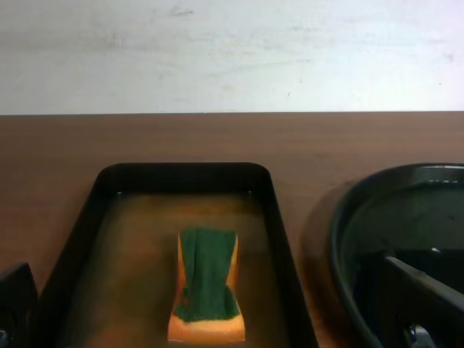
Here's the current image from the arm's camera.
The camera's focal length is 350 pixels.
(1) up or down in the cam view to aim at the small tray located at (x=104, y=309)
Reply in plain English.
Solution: Head down to aim at the small tray located at (x=104, y=309).
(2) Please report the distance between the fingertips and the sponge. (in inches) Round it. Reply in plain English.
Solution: I'd put it at 7 inches.
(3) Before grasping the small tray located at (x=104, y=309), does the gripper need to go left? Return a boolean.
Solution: true
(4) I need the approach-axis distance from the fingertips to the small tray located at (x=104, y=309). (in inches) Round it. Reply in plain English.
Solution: Close to 5 inches.
